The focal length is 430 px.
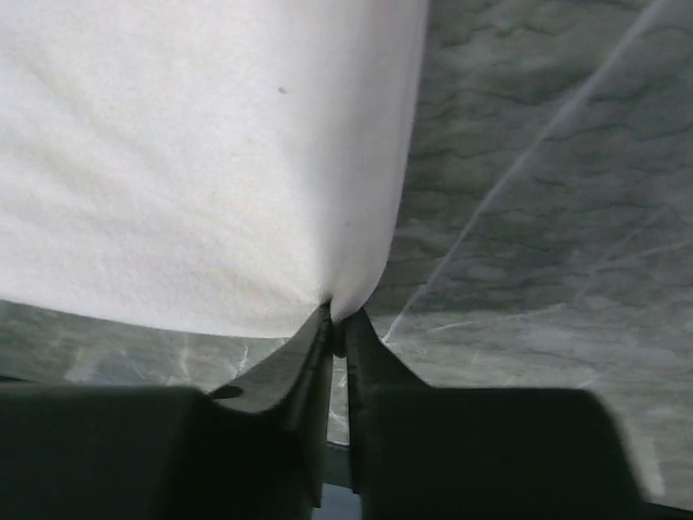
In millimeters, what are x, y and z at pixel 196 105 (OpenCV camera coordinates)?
(-34, -32, 90)

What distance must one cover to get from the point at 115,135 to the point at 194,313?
0.073 meters

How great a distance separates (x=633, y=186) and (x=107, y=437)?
10.2cm

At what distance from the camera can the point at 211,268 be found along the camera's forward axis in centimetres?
13.5

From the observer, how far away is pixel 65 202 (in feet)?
0.402

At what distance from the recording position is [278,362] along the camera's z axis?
0.297ft

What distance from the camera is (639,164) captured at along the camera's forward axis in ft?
0.282

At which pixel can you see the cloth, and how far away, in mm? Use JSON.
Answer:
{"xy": [217, 163], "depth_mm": 101}

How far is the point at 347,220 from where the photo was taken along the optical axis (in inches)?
4.27

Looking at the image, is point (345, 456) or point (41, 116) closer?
point (41, 116)

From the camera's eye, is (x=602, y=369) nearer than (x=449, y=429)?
No

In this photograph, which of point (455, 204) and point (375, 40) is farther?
point (455, 204)

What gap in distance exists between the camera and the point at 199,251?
0.424ft

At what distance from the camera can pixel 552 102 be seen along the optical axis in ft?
0.262

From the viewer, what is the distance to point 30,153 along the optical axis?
110mm

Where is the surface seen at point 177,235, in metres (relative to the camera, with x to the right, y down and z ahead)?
(-0.053, -0.007, 0.125)

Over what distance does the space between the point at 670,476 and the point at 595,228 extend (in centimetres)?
19.0

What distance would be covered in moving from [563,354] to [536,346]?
0.010 meters
